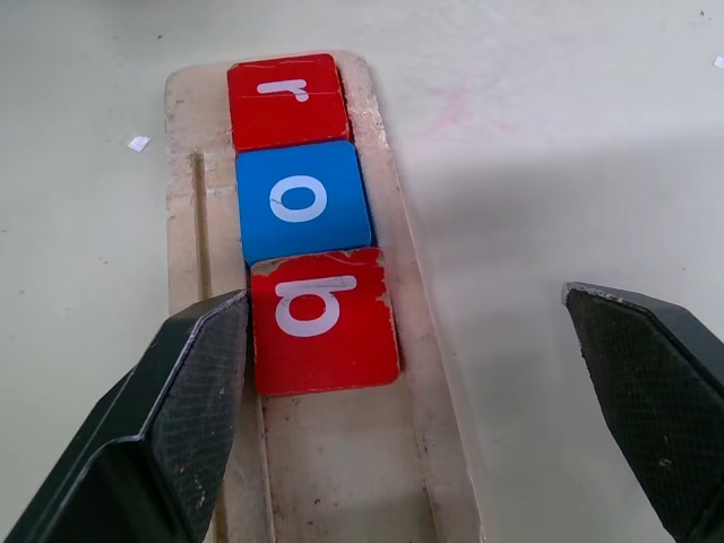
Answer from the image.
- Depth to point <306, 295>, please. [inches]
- 3.9 in
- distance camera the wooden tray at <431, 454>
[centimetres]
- 9.0 cm
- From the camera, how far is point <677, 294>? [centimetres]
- 10.9 cm
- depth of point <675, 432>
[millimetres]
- 68 mm
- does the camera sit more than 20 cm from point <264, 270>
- No
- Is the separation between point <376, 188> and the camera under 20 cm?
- Yes
